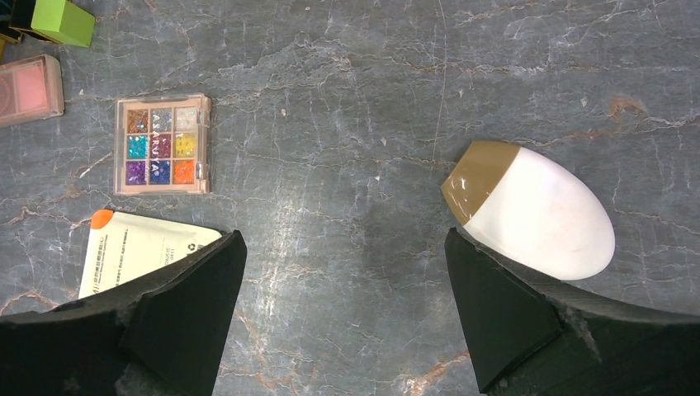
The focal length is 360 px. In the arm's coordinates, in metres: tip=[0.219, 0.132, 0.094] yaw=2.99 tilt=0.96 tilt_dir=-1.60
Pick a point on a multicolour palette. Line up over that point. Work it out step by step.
Multicolour palette: at (161, 144)
Spot straight below the gripper: (369, 232)
Gap right in the image: about -0.149 m
Gap up in the image: about 0.064 m
Image right, in the arm's axes = (cos(yaw), sin(yaw)) = (cos(2.99), sin(2.99)) = (-0.989, 0.151)
Image up, in the arm's axes = (-sin(yaw), cos(yaw)) = (-0.151, -0.989)
Move = gap right * image right + gap up * image up = -0.149 * (-0.989, 0.151) + 0.064 * (-0.151, -0.989) = (0.138, -0.086) m
Target = tip + move = (0.219, 0.132) + (0.138, -0.086) = (0.357, 0.046) m
Distance to move = sqrt(0.138^2 + (-0.086)^2) = 0.163 m
Lined up to begin with (within 0.02 m)? 0.163 >= 0.02, so no
